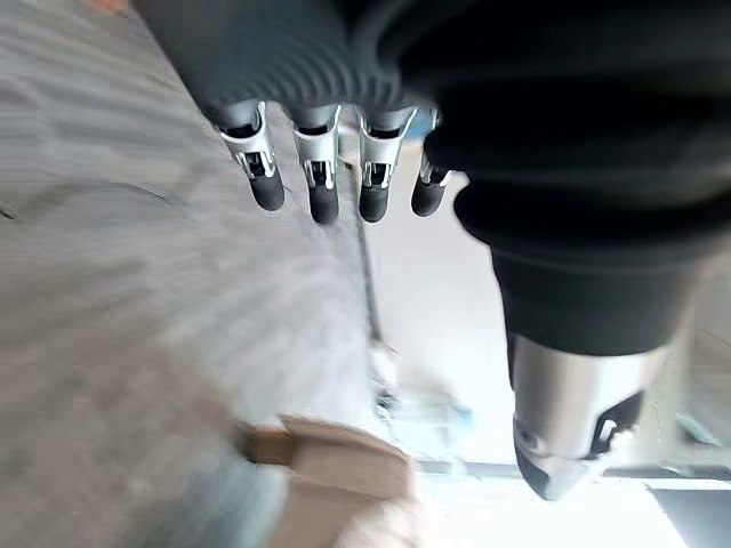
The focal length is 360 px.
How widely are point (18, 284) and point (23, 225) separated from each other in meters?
0.093

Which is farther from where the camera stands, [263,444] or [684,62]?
[263,444]

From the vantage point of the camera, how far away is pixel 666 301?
3.03 inches

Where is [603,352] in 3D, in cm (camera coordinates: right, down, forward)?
(5.8, 1.5, 9.0)

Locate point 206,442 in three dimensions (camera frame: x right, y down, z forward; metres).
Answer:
(-0.422, 0.376, 0.909)

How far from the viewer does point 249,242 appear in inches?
45.37

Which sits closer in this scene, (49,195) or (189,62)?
(189,62)

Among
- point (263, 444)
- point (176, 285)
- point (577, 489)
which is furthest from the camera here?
point (263, 444)

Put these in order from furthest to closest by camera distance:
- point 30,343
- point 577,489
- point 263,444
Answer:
point 263,444 → point 30,343 → point 577,489

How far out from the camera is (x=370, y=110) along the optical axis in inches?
3.26

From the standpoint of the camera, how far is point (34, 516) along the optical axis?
0.543 m

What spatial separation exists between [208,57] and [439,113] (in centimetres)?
5.0

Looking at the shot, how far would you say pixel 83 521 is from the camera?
613mm

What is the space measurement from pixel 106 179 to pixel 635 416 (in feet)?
2.870

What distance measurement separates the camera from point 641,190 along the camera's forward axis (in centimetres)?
6.0

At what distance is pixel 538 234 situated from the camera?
0.242ft

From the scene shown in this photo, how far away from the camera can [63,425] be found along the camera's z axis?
59.5 centimetres

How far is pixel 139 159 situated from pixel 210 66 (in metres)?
0.870

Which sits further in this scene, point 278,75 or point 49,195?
point 49,195

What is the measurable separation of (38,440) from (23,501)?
89 millimetres

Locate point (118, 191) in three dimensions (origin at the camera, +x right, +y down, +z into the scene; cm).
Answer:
(-50.9, -20.7, 71.9)

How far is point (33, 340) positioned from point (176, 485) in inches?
17.54

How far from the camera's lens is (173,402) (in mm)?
815
